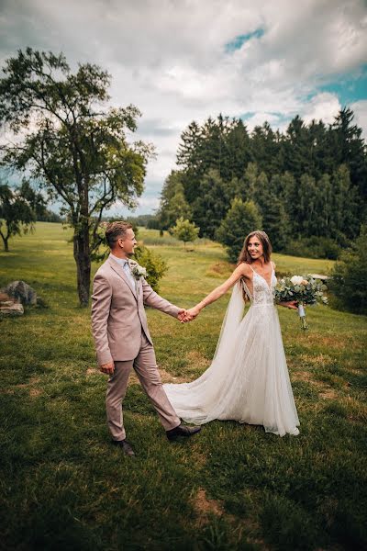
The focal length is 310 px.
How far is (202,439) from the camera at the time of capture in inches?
167

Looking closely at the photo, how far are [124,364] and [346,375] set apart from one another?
18.0 feet

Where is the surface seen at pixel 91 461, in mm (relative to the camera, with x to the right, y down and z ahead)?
(-1088, 2192, 3693)

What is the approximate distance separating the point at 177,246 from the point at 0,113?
157 feet

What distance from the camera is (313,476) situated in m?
3.50

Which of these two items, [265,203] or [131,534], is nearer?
[131,534]

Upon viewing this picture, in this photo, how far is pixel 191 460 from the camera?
12.5 ft

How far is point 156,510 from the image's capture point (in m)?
3.03

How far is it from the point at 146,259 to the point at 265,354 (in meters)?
14.7

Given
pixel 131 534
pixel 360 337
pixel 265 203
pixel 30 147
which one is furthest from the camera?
pixel 265 203

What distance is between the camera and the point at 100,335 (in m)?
3.67

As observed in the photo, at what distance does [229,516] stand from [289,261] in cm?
4850

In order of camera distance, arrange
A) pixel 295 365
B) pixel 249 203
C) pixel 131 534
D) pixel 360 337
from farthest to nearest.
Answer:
pixel 249 203 > pixel 360 337 > pixel 295 365 > pixel 131 534

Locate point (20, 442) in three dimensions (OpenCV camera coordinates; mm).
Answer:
(-2080, 2126, 3998)

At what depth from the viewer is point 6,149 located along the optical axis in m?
14.3

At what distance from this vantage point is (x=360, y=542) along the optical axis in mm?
2717

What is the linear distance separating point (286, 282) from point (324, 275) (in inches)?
1305

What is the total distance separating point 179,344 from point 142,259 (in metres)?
10.3

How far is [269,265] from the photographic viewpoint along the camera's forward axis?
5117 millimetres

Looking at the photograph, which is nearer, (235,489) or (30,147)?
(235,489)

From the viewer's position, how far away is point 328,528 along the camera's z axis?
9.50 ft

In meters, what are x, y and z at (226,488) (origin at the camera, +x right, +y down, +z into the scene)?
(0.47, 2.32, 3.42)
